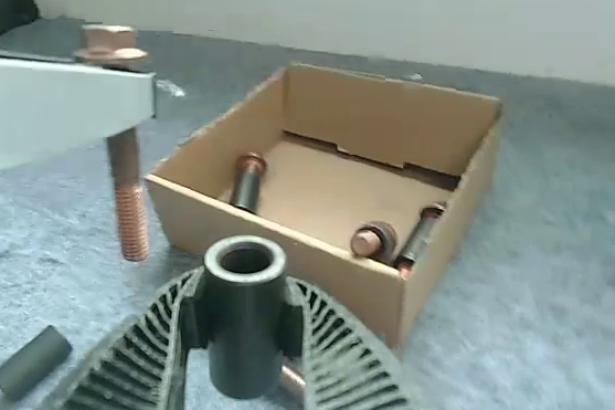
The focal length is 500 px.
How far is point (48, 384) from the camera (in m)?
0.24
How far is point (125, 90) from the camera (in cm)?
12.1
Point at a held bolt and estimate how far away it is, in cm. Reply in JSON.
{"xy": [126, 185], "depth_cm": 16.0}
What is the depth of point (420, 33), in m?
0.45
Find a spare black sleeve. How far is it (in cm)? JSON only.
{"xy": [31, 359], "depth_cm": 23.6}
